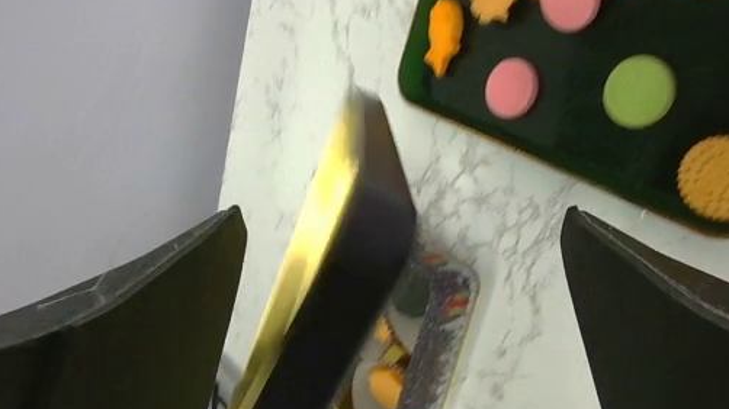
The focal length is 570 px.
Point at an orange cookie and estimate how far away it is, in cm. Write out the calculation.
Position in the image: (725, 171)
Endpoints: (725, 135), (725, 221)
Apparent size = 221 - 135 = 86 px
Real size ~ 4.8 cm
Distance from the camera = focal length * real size / apparent size = 570 * 4.8 / 86 = 31.8 cm
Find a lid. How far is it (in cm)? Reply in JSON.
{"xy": [350, 241], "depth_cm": 9.9}
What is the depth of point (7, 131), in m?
0.678
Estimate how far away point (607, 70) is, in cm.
38.5
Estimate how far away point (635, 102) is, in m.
0.359
